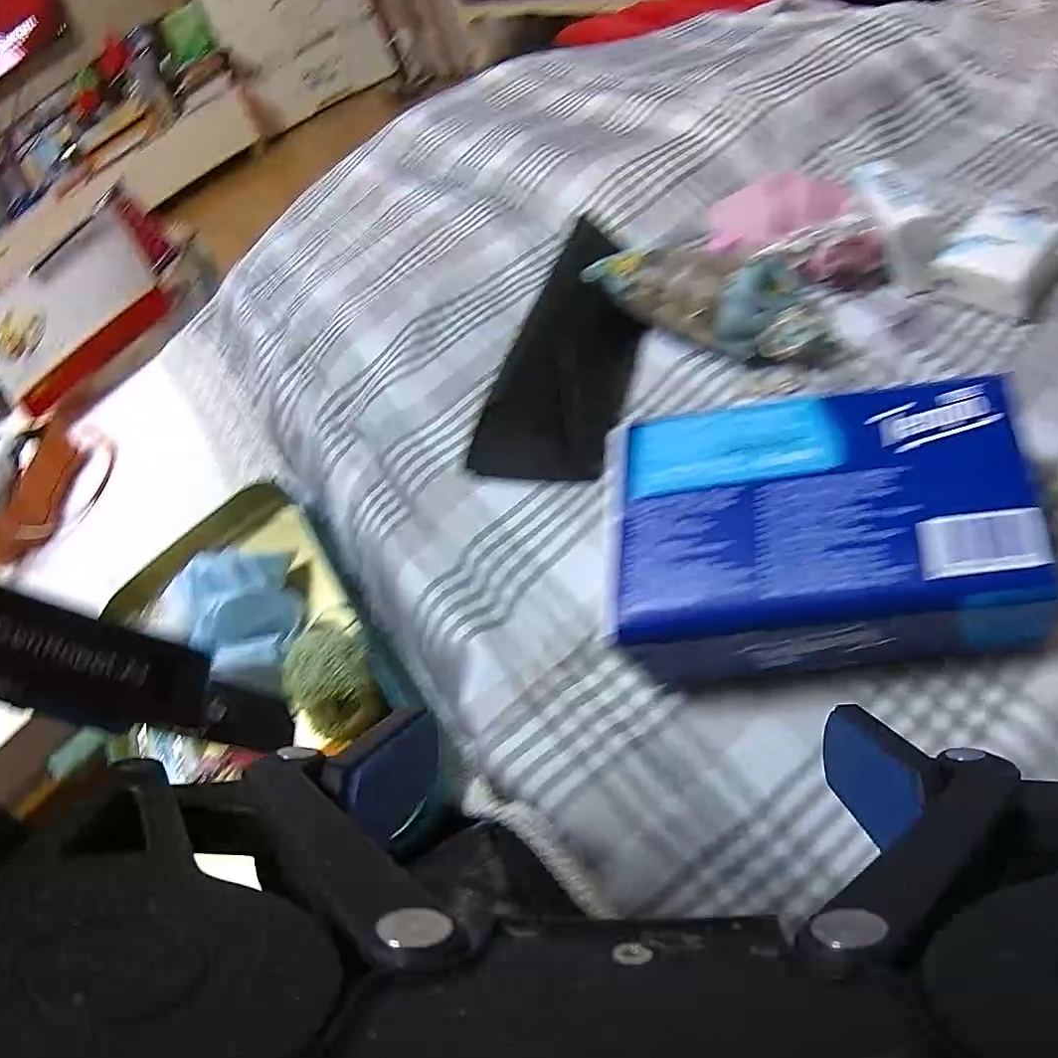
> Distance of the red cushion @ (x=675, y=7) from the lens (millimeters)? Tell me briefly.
The distance from the camera to the red cushion @ (x=675, y=7) is 1099 millimeters.
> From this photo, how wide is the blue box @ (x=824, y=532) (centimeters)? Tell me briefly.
Edge to edge, the blue box @ (x=824, y=532) spans 9.8 centimeters.
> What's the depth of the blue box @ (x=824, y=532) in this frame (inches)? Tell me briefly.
Seen from the camera, the blue box @ (x=824, y=532) lies at a depth of 9.4 inches.
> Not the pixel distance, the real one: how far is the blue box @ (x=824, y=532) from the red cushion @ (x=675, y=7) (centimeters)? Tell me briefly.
From the blue box @ (x=824, y=532) to the red cushion @ (x=675, y=7) it is 128.4 centimeters.
